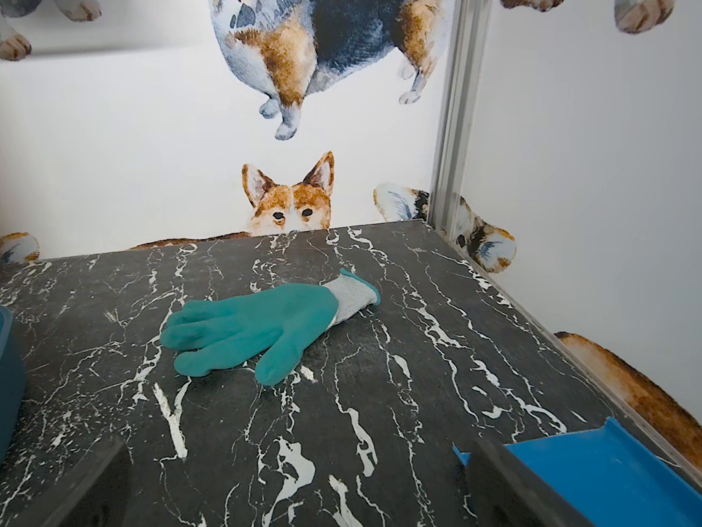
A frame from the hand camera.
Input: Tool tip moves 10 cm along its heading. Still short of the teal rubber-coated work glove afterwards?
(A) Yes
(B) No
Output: (A) Yes
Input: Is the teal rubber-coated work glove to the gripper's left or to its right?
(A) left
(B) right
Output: (A) left
